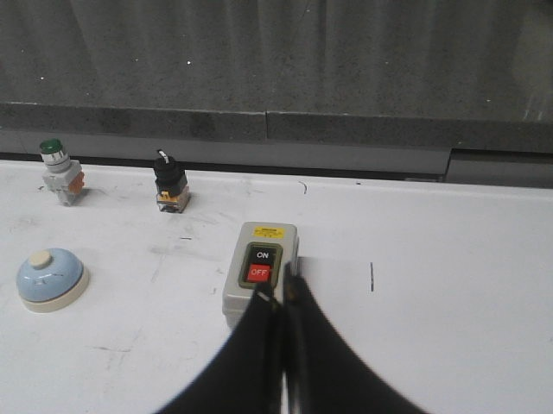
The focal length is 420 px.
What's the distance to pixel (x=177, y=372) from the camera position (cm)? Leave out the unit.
35.5

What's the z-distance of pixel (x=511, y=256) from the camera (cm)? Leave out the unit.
43.9

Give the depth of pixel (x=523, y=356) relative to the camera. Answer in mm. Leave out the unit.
353

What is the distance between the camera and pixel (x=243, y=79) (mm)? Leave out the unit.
585

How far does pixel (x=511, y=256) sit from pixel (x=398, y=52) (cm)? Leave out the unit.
34.8

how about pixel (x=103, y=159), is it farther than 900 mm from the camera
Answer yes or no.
No.

